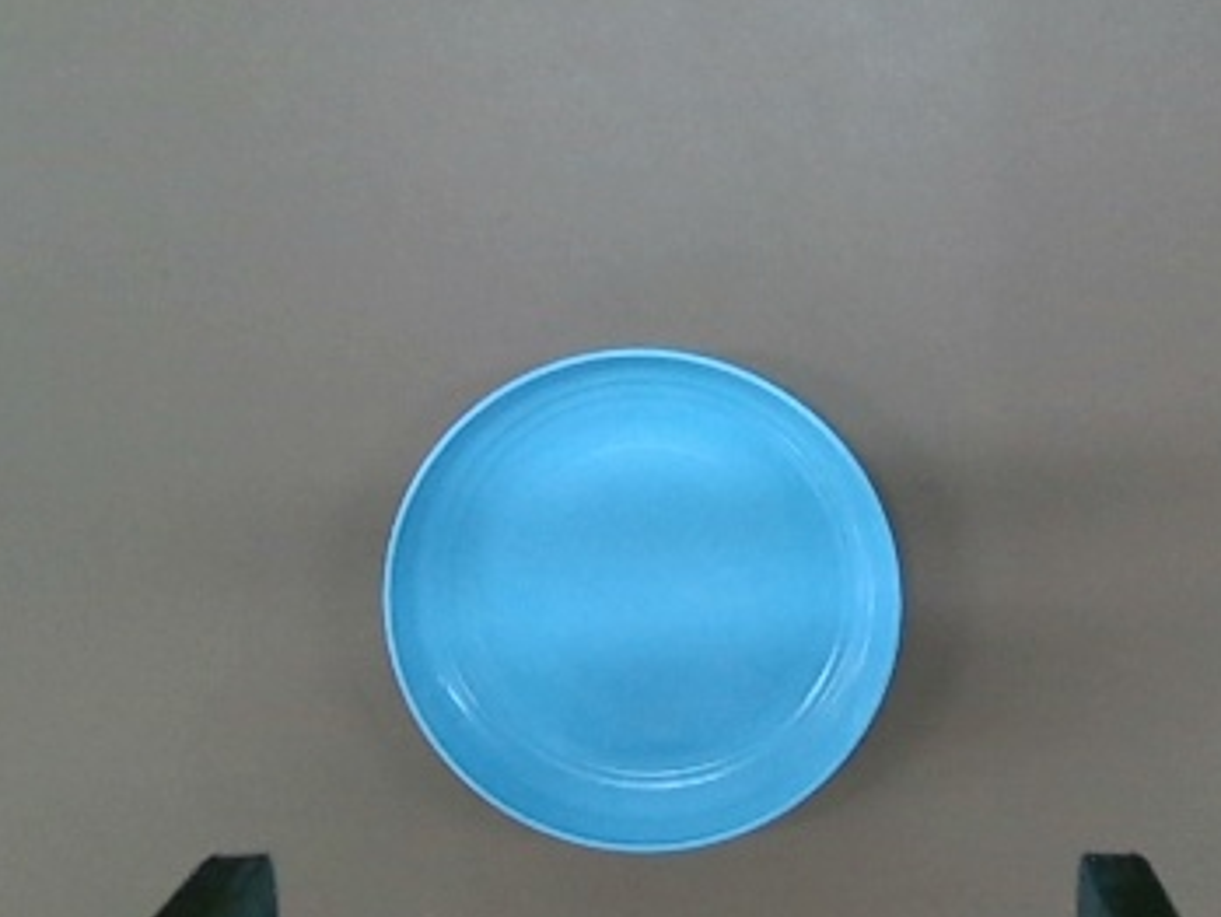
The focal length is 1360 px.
Input: Can the hand, opened 0.5 m, get around the blue plate at pixel 641,586? Answer yes or no.
Output: yes
